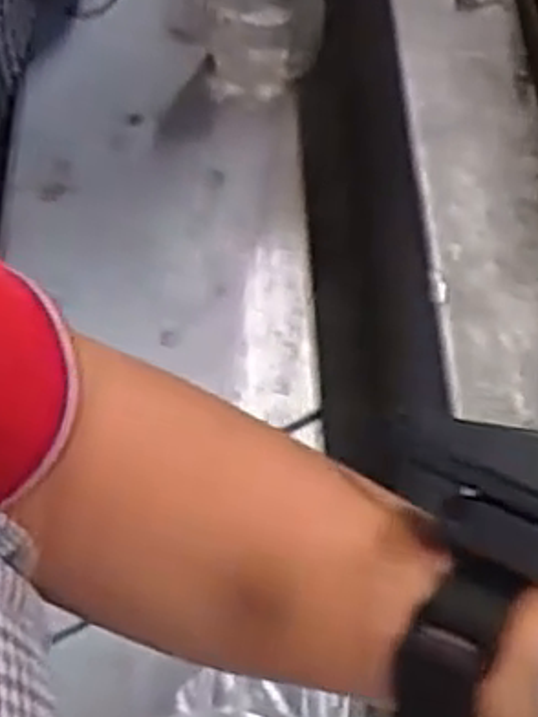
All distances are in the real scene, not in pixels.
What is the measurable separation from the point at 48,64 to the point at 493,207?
0.426 metres

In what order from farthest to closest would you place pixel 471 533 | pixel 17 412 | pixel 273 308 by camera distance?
1. pixel 273 308
2. pixel 17 412
3. pixel 471 533

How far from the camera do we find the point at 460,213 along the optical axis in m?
0.667

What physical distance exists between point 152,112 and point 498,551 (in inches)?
26.95

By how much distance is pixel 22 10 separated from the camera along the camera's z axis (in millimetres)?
927

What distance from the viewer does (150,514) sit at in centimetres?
37.4

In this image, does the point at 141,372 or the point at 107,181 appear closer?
the point at 141,372

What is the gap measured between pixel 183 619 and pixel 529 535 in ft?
0.386

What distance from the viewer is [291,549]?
1.168ft

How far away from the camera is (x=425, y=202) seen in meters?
0.680

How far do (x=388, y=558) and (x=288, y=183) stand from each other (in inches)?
24.04

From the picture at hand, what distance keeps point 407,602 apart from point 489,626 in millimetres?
25

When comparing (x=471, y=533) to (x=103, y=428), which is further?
(x=103, y=428)

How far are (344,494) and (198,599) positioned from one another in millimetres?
54

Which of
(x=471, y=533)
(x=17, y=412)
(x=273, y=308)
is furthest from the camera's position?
(x=273, y=308)

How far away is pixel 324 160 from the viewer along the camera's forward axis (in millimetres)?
1009

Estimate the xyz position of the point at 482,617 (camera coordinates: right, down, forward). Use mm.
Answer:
(57, 70, 323)

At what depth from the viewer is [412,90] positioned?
0.718 meters

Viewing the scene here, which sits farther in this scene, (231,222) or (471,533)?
(231,222)

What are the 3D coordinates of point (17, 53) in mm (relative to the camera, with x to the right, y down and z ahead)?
(-194, -237, 945)

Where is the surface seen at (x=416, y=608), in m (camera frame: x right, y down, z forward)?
(0.041, 0.069, 0.334)

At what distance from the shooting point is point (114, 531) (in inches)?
14.84

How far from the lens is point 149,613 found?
0.388m
